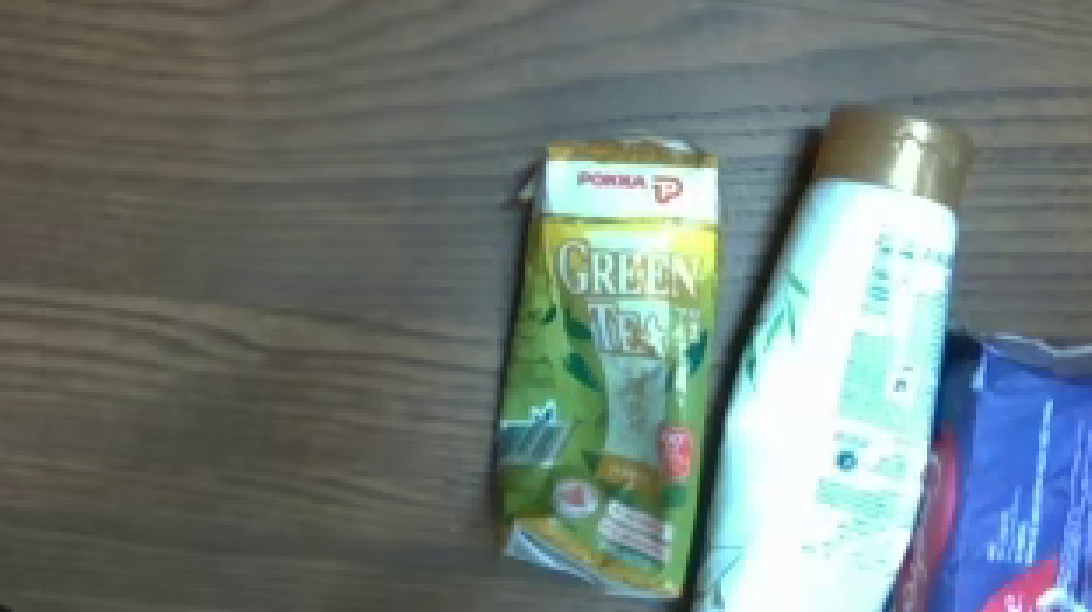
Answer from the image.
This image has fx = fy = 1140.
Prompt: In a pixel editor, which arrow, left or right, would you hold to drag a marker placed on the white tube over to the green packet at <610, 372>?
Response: left

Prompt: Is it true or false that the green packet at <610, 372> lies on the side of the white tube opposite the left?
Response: false

